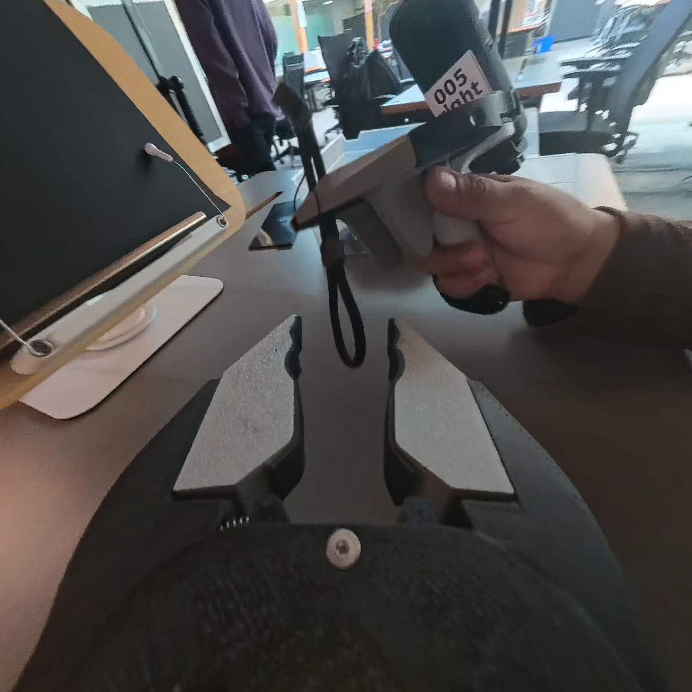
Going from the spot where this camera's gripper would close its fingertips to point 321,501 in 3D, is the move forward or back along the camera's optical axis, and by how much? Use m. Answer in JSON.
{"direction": "forward", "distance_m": 0.033}

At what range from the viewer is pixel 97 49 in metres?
0.275

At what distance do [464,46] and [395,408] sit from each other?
8.97 inches

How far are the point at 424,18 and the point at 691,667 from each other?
34.6 cm

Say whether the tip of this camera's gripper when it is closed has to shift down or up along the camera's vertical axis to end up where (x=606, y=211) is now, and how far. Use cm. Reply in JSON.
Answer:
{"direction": "up", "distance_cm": 7.4}

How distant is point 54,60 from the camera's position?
9.74 inches

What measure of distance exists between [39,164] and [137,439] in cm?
22.7

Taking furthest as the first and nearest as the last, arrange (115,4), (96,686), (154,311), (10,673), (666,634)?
(115,4)
(154,311)
(10,673)
(666,634)
(96,686)

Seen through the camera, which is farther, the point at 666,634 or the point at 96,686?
the point at 666,634

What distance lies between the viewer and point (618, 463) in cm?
17.4

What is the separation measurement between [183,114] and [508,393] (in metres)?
0.946

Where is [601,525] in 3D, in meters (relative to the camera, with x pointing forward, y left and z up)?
(0.155, -0.136, -0.096)

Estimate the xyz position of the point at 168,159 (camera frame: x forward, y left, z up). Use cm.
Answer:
(28.6, 17.4, 18.3)

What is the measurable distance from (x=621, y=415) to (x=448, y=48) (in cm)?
26.1

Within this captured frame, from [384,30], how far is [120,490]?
646.0 cm

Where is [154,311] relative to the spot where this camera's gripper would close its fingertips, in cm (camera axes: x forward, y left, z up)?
(21.1, 23.9, 2.8)

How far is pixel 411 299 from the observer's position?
0.313 meters

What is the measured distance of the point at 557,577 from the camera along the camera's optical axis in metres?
0.050

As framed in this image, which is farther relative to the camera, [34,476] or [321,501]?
[34,476]

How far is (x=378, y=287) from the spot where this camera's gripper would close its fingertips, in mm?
196

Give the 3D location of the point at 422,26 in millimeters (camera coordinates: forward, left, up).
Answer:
(178, -47, 196)

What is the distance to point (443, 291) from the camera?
213 millimetres

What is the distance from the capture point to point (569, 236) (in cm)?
17.7

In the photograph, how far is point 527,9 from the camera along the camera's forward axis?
11.973 ft

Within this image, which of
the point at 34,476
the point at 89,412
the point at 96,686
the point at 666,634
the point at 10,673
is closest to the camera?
the point at 96,686

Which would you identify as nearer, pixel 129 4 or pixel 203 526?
pixel 203 526

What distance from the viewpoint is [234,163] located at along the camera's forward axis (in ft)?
5.298
